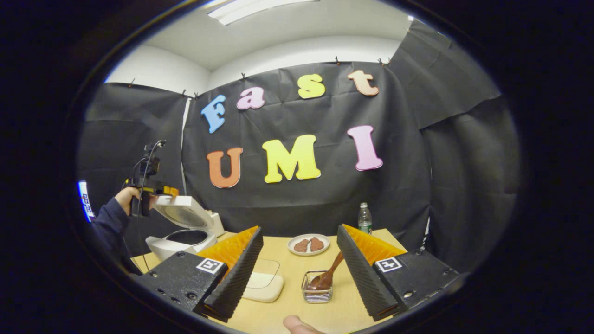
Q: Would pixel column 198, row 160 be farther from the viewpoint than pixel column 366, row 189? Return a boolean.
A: true
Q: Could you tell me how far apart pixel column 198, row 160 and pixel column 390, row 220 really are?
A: approx. 1.486 m
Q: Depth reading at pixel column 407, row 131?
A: approx. 0.731 m
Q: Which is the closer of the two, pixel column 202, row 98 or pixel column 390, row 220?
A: pixel column 390, row 220
